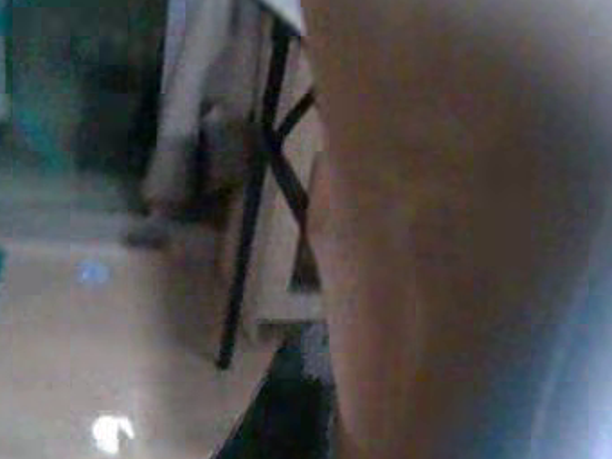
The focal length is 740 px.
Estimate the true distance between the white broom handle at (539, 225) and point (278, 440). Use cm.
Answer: About 3.1 cm, straight-line.
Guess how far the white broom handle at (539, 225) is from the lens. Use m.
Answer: Maybe 0.051 m.
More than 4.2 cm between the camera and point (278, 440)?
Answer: yep
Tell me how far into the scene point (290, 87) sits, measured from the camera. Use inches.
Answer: 42.6 in.
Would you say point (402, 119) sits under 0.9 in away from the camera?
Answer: nope
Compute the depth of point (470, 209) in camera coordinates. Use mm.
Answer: It's roughly 52 mm from the lens.
